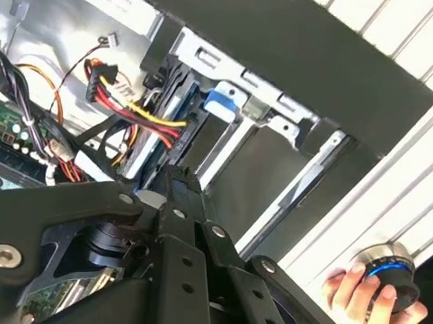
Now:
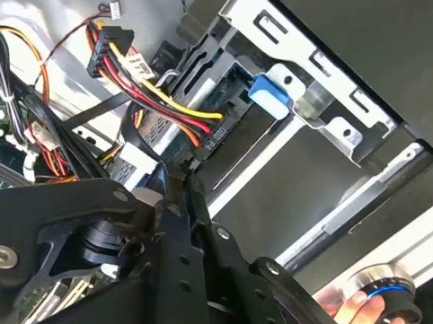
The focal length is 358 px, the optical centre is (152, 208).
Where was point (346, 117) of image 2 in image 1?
[281, 116]
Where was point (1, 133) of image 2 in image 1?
[26, 151]
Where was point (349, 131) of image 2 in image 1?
[287, 126]
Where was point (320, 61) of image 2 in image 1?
[249, 77]
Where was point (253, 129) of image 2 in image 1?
[214, 131]
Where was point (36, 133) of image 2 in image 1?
[54, 148]
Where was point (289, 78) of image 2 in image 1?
[233, 91]
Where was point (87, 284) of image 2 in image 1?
[108, 278]
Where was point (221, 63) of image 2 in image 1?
[187, 82]
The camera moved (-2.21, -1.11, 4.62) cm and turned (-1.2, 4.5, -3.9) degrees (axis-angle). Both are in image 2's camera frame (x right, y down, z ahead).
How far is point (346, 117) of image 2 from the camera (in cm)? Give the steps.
In image 1: (281, 116)
Lens distortion: small
Without the rotation = (281, 116) rotated by (1.2, -4.5, 3.9) degrees = (257, 118)
Disparity in x = 257 − 346 = -89 px
Pixels from centre = 257 − 152 = 105 px
Depth = (focal length × move right − pixels from centre × move ahead) / disparity = (358 × (-2.21) − 105 × 4.62) / (-89) = (-791.18 − 485.1) / (-89) = -1276.28 / (-89) = 14.3 cm
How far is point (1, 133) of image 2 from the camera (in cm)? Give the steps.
In image 1: (26, 151)
Lens distortion: small
Without the rotation = (26, 151) rotated by (1.2, -4.5, 3.9) degrees = (-2, 132)
Disparity in x = -2 − 1 = -3 px, too small to triangulate
Estimated depth ≈ 28.6 cm
